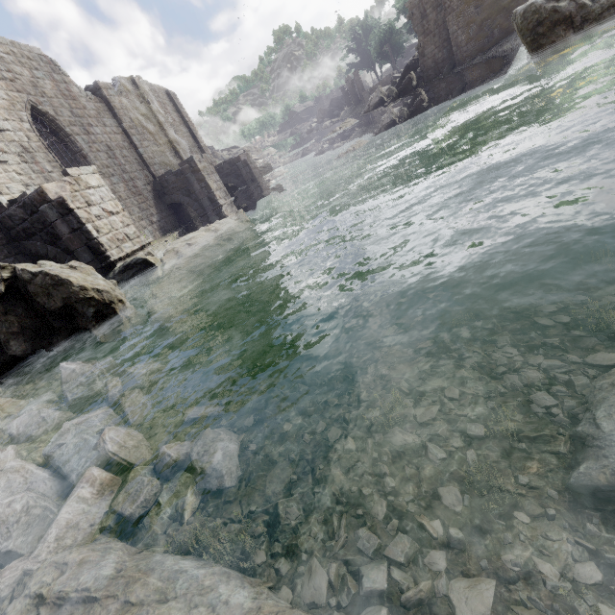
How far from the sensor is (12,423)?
3.91m

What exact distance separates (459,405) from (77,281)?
6.56 m

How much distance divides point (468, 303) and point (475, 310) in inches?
8.1

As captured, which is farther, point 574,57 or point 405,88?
point 405,88

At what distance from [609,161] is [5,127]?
18.7 meters

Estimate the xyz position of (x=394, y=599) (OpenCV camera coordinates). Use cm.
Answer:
(49, 166, 175)

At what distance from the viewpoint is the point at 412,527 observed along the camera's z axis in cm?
202

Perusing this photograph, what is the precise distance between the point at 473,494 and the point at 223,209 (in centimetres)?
1957

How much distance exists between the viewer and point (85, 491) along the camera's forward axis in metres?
2.75

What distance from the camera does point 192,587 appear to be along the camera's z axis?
1912 millimetres

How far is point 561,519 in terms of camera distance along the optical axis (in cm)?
180

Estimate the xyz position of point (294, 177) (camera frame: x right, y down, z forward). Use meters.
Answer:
(-1.09, -10.96, 25.88)

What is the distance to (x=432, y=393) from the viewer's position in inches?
112

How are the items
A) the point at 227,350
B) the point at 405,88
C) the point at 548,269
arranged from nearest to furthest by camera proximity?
the point at 548,269
the point at 227,350
the point at 405,88

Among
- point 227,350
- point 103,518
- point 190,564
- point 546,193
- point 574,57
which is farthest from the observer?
point 574,57

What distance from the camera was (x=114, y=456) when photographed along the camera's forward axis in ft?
9.98

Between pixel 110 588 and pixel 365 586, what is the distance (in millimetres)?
1592

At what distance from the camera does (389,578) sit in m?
1.83

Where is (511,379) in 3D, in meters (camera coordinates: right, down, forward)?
(1.80, 0.63, 2.71)

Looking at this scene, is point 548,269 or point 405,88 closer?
point 548,269

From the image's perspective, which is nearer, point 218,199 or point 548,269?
point 548,269

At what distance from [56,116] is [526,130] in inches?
761

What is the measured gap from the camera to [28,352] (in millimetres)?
6020
